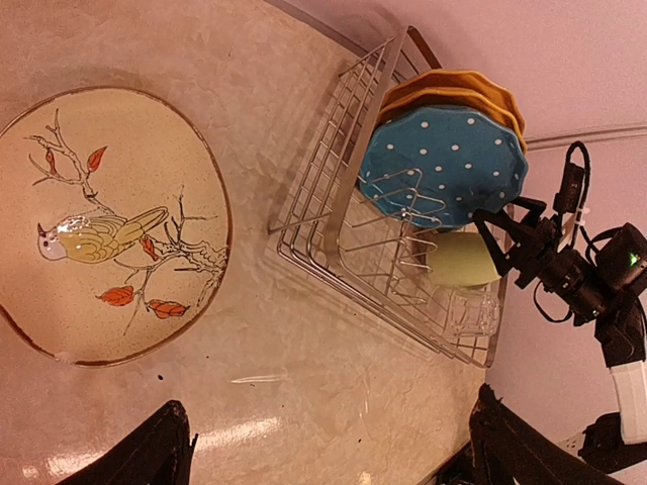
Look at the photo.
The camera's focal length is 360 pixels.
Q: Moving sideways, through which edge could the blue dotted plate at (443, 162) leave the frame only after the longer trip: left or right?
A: left
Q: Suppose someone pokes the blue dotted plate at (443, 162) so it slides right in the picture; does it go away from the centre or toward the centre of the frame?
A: away from the centre
